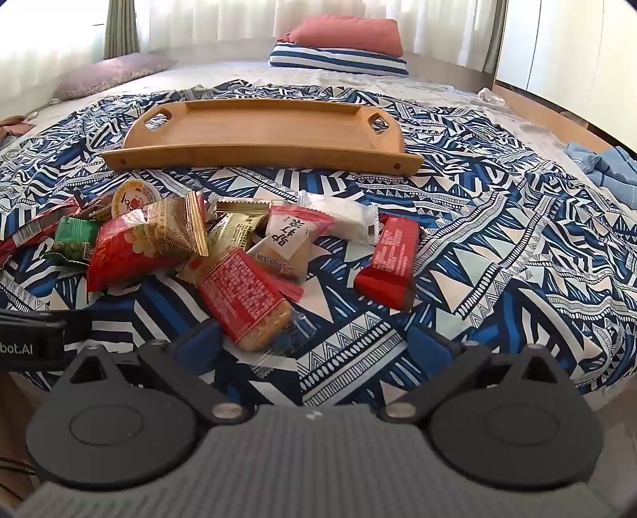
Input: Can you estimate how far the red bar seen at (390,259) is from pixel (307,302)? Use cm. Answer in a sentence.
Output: The distance from pixel (307,302) to the red bar seen at (390,259) is 5.7 cm.
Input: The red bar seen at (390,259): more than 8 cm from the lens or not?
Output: Yes.
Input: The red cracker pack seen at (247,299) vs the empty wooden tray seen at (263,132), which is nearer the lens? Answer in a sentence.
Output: For the red cracker pack seen at (247,299) versus the empty wooden tray seen at (263,132), closer to the camera is the red cracker pack.
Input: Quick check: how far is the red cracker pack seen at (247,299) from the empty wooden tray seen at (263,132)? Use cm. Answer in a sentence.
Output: As the crow flies, the red cracker pack seen at (247,299) to the empty wooden tray seen at (263,132) is 29.8 cm.
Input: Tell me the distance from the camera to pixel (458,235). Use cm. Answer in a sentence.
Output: From where the picture was taken, pixel (458,235) is about 23.3 cm away.
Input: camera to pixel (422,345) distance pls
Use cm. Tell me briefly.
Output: Pixel (422,345) lies at roughly 11.3 cm from the camera.
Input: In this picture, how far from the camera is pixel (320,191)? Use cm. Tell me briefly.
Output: The depth at pixel (320,191) is 27.5 cm.
